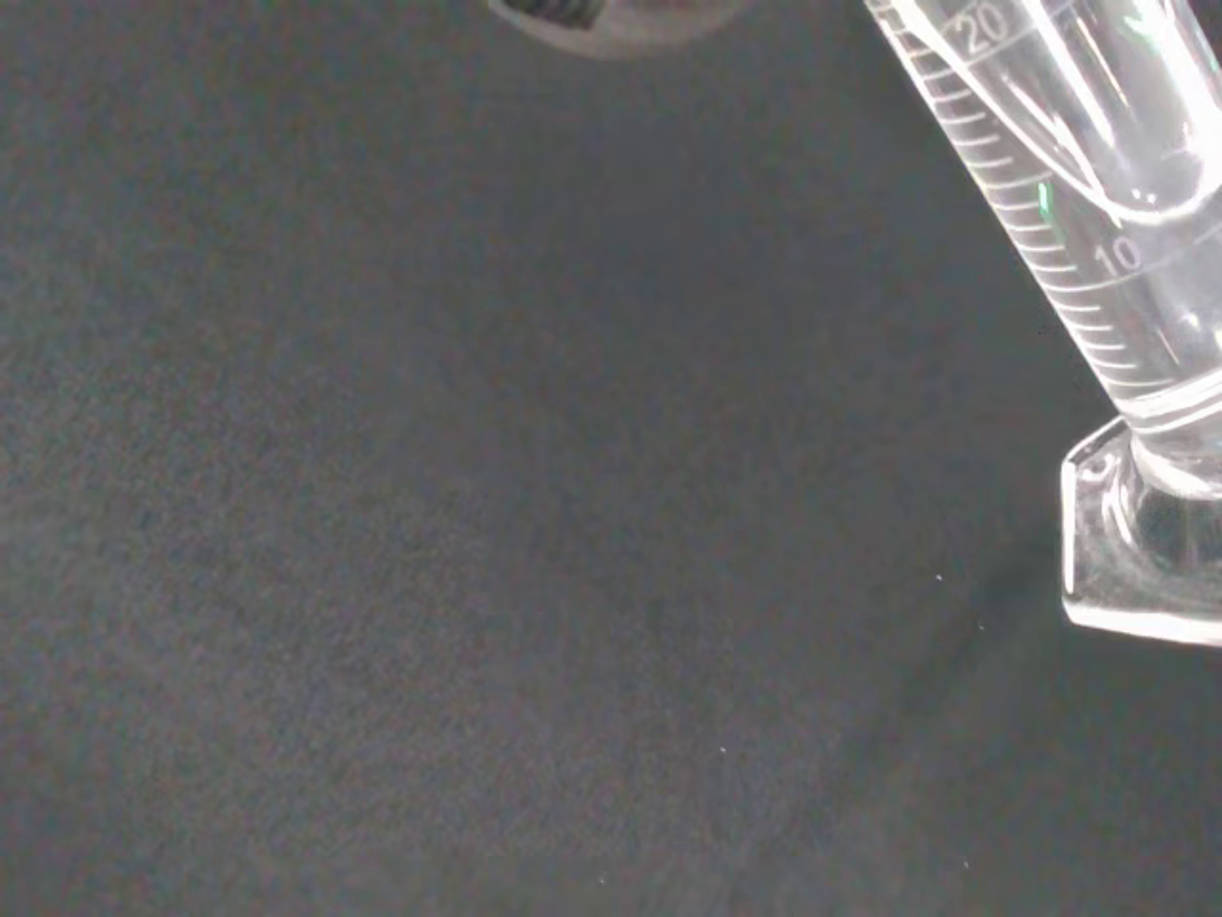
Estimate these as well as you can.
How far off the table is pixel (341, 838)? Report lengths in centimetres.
0.0 cm
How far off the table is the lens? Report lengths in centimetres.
26.8 cm
